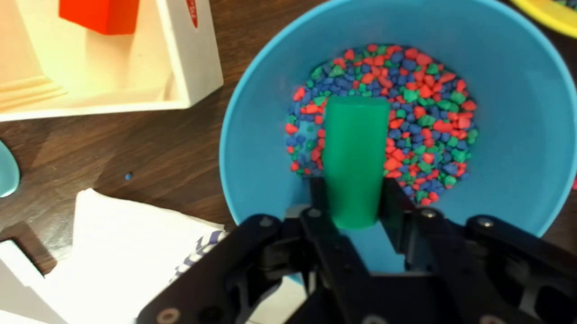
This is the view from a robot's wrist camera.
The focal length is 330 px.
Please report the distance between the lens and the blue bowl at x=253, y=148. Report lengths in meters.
0.195 m
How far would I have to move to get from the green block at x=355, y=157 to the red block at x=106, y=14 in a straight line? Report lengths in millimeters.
157 mm
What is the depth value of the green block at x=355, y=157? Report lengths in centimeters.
14.9 cm
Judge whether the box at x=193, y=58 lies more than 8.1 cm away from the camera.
Yes
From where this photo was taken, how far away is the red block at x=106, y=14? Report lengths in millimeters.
182 mm
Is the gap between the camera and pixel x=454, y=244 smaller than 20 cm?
Yes
